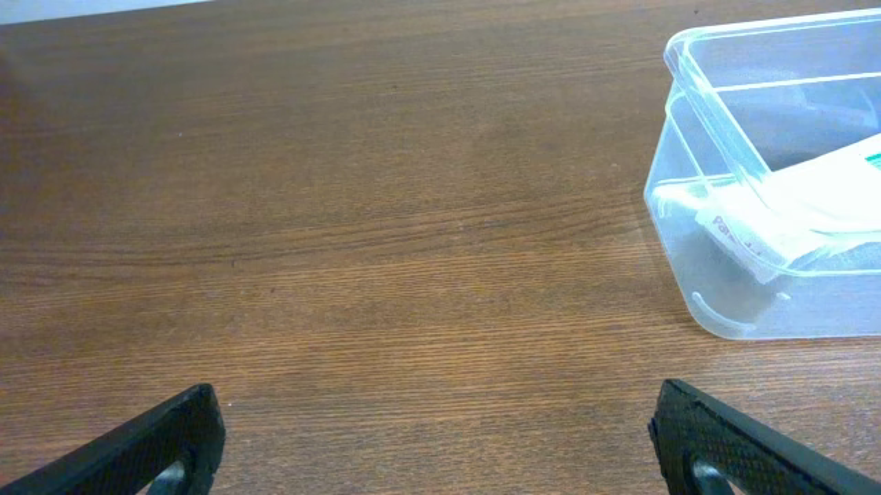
forward reach from the fingertips to the container at x=768, y=234: 79 mm
claw alignment to the container at x=768, y=234: 122 mm to the right; 5 mm up
